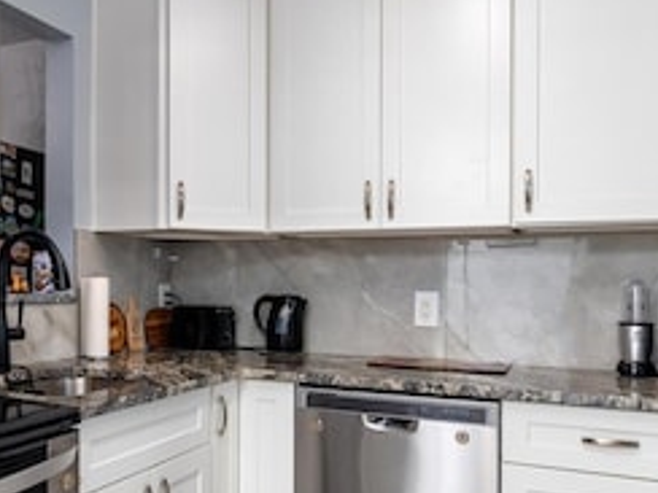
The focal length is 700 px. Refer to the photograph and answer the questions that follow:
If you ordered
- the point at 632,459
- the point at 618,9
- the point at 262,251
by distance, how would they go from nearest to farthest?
1. the point at 632,459
2. the point at 618,9
3. the point at 262,251

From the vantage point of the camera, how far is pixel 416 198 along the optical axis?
2.42 metres

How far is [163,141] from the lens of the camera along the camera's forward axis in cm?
240

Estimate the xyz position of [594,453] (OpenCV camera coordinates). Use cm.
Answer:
(68, 56, 191)

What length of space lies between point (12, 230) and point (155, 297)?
647 mm

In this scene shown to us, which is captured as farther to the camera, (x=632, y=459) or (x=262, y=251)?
(x=262, y=251)

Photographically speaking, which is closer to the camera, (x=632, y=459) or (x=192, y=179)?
(x=632, y=459)

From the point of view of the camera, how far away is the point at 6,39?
2.49m

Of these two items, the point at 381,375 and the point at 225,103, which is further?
the point at 225,103

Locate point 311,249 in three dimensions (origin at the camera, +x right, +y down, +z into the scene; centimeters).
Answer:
(-9, 2, 286)

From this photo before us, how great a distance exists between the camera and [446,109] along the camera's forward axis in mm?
2411

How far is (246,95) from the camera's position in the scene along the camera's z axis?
2.60 metres

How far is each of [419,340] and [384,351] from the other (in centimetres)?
14

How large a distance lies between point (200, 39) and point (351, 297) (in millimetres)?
1106

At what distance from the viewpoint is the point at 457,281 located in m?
2.67

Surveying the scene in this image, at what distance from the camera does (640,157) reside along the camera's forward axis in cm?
219

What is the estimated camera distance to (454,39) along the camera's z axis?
94.9 inches

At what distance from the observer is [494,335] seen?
2.61 metres

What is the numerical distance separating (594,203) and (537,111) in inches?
12.8

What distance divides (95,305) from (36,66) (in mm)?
1143

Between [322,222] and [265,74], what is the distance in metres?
0.60

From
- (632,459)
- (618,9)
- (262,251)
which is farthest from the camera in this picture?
(262,251)

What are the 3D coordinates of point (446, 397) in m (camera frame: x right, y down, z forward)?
(0.32, 0.44, 2.02)
